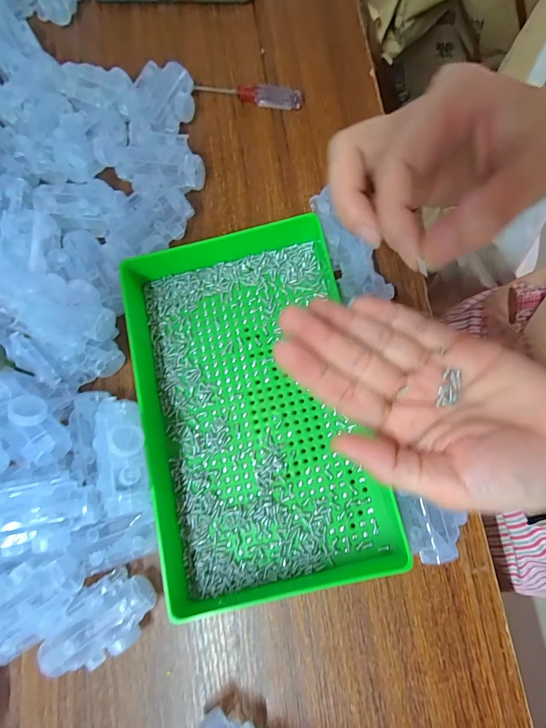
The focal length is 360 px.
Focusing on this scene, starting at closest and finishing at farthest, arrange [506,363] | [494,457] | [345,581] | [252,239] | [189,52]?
[494,457] < [506,363] < [345,581] < [252,239] < [189,52]

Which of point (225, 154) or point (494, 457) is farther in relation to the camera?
point (225, 154)

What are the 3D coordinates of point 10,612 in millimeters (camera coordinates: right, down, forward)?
(-155, 149, 211)

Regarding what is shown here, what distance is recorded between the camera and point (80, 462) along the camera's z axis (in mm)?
259

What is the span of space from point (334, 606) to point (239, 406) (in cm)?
15.5

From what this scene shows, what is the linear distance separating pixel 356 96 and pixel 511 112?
0.229 metres

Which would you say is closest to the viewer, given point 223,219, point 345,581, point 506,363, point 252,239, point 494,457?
point 494,457

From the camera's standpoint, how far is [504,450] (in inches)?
5.81

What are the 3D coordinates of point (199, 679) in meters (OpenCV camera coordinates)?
(-0.050, 0.216, 0.225)

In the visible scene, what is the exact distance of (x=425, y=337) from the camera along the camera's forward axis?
0.594 ft

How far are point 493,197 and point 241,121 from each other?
26.7 cm

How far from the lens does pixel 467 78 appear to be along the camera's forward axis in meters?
0.154

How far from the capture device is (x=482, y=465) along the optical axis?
0.482 ft

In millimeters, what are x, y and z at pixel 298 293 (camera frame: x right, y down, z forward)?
(21, -51, 282)

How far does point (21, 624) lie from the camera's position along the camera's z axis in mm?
211

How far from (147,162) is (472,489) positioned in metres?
0.331

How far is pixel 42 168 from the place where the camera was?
33.6cm

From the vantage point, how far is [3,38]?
373 millimetres

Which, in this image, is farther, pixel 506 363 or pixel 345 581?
pixel 345 581

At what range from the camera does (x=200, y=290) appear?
0.293 meters

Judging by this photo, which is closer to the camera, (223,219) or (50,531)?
(50,531)

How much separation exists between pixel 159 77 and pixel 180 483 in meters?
0.337
